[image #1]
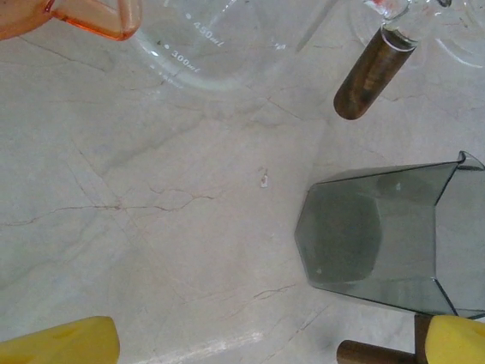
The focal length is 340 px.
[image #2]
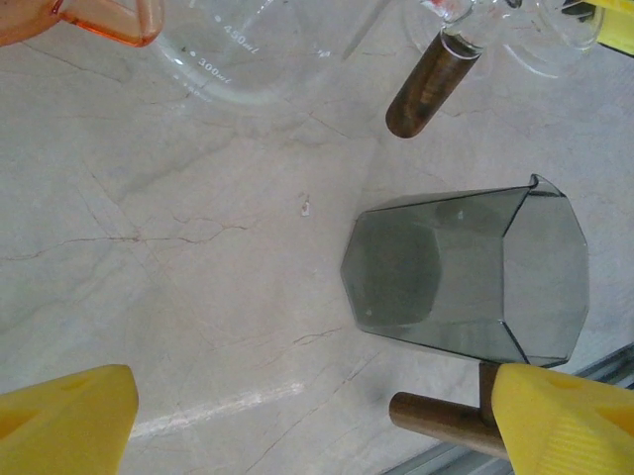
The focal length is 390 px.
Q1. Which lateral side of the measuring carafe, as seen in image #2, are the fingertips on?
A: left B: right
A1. B

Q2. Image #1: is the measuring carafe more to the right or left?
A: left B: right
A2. A

